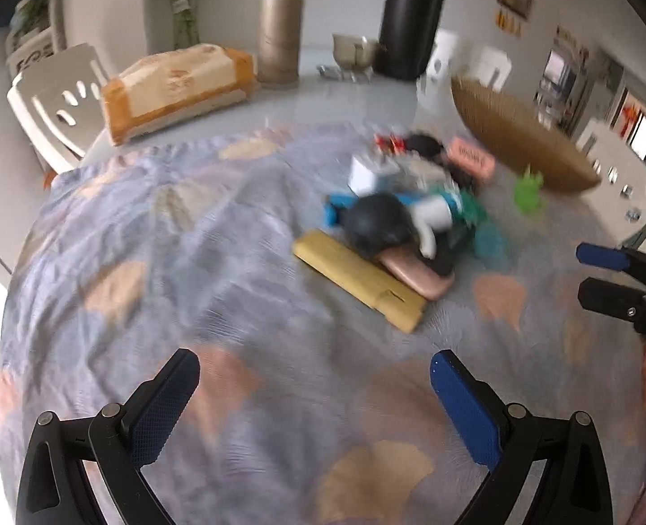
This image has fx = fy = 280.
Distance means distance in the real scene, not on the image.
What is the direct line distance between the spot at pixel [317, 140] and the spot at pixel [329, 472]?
approximately 26.3 centimeters
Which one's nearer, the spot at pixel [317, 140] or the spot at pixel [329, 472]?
the spot at pixel [329, 472]
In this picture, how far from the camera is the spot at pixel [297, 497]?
approximately 8.4 centimeters
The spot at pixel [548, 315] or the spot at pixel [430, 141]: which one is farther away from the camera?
the spot at pixel [430, 141]
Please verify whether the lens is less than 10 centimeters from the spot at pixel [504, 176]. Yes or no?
no
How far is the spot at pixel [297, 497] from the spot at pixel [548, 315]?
approximately 20.8 centimeters
